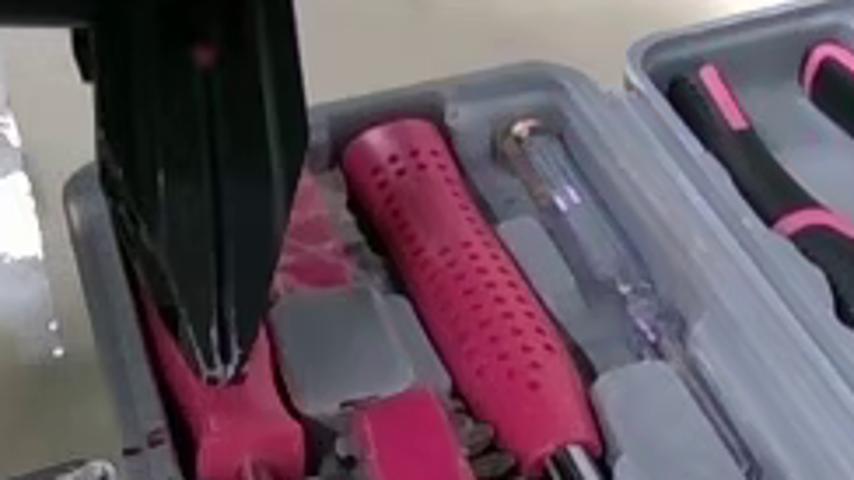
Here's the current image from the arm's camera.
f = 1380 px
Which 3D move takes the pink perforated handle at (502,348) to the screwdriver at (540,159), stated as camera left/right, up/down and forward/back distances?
right by 0.4 inches, up by 1.7 inches and forward by 1.9 inches

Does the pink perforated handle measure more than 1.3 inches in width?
nope

